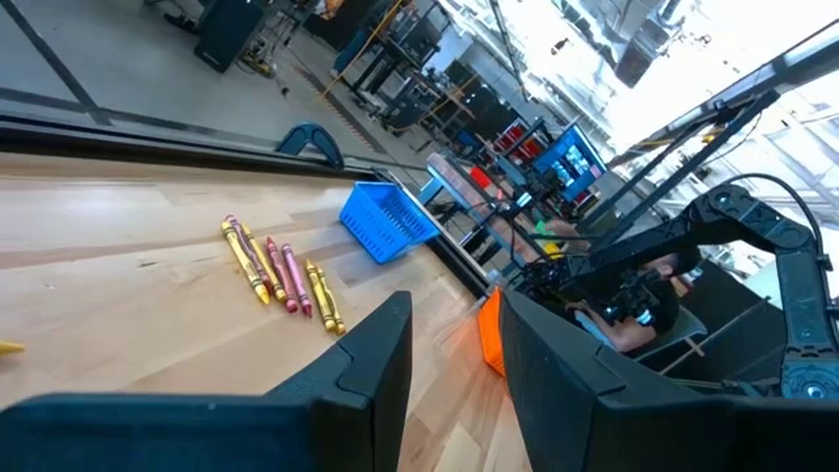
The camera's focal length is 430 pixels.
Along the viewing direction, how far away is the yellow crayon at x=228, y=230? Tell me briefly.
38 cm, roughly.
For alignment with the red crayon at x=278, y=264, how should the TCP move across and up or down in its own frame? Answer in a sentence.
The alignment correction needed for the red crayon at x=278, y=264 in the gripper's frame is 15 cm left and 10 cm down.
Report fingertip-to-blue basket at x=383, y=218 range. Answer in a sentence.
I estimate 44 cm.
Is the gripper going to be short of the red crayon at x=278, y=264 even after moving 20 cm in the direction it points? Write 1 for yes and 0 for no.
1
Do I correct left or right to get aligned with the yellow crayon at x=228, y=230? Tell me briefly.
Left, judging by the image.
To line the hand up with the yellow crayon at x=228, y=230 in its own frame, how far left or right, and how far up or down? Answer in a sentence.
Move the gripper 18 cm left and 7 cm down.
